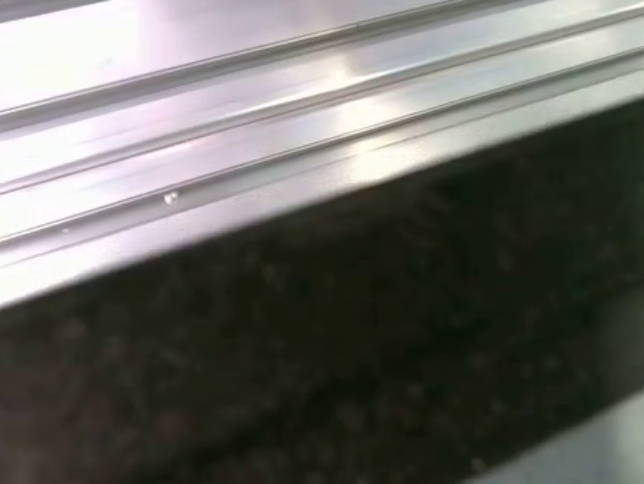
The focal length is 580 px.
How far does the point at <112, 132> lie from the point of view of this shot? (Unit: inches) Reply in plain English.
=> That's 7.6 inches.
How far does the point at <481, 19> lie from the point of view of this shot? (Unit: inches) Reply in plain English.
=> That's 8.8 inches.
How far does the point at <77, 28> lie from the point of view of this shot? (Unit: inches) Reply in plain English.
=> That's 7.9 inches.
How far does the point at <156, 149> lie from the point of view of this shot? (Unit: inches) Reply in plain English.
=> That's 7.7 inches.
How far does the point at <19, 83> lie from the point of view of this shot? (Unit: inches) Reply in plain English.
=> That's 7.6 inches.
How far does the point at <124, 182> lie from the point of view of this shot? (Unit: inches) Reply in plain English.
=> That's 7.5 inches.
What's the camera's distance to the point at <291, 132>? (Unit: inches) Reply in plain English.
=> Estimated at 8.0 inches.
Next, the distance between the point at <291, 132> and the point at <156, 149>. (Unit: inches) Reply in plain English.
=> It comes to 1.8 inches.
